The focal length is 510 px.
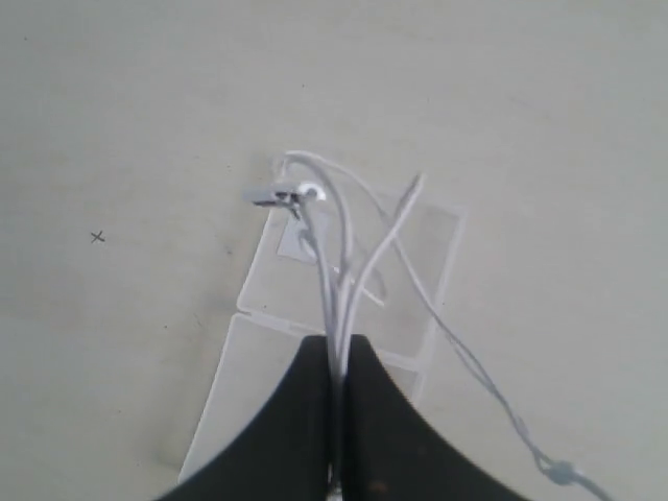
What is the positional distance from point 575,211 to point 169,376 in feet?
0.830

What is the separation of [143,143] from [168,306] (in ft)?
0.338

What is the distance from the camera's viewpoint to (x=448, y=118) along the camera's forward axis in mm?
317

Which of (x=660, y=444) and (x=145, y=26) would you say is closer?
(x=660, y=444)

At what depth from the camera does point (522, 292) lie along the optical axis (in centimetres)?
29.4

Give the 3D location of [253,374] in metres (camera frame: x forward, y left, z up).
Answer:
(0.293, 0.045, -0.081)

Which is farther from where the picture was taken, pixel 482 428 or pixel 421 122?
pixel 421 122

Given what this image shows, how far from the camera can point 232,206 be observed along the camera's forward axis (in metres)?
0.312

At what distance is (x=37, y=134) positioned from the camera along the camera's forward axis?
0.326m

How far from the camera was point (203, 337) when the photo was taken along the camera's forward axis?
0.298 meters

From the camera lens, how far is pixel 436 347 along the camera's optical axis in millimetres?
291

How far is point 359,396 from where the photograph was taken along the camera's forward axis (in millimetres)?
89

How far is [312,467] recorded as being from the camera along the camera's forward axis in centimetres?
6.8

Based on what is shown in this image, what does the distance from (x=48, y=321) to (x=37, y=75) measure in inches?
6.21

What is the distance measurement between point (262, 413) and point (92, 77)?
1.029 ft

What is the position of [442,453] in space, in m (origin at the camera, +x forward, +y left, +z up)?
(0.072, -0.015, -0.031)

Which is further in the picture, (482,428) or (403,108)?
(403,108)
